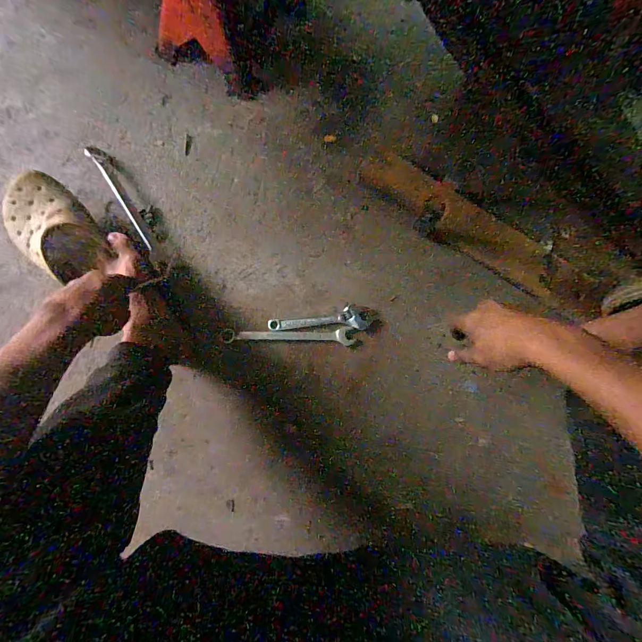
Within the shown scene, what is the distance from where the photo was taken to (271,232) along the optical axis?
556mm

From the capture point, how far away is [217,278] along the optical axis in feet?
1.777

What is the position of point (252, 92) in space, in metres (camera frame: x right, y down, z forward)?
(-0.110, -0.368, 0.564)

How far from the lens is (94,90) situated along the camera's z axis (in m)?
0.601

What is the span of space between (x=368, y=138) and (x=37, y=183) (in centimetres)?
47.1

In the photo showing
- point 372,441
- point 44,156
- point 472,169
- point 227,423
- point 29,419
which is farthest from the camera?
point 44,156

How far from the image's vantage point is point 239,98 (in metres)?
0.569

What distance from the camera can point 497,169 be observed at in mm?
401

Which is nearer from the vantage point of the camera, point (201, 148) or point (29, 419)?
point (29, 419)

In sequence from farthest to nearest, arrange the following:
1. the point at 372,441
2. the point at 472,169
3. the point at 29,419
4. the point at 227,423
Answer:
the point at 227,423 → the point at 372,441 → the point at 472,169 → the point at 29,419

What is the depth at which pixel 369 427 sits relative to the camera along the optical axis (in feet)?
1.605

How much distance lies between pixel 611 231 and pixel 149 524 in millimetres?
650

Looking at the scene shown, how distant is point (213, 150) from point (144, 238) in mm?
184

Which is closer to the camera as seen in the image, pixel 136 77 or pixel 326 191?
pixel 326 191

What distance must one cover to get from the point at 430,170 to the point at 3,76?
2.537 ft

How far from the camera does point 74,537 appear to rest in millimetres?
267

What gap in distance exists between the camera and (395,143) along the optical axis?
1.587 feet

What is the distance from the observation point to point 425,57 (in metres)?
0.432

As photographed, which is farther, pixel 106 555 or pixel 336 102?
pixel 336 102

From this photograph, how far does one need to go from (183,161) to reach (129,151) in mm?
94

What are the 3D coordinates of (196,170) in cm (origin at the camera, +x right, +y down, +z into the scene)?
(-20.3, -24.6, 57.4)

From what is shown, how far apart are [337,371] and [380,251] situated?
0.189 meters

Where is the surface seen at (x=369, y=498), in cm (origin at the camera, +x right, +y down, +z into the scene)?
(6.3, 23.2, 45.9)
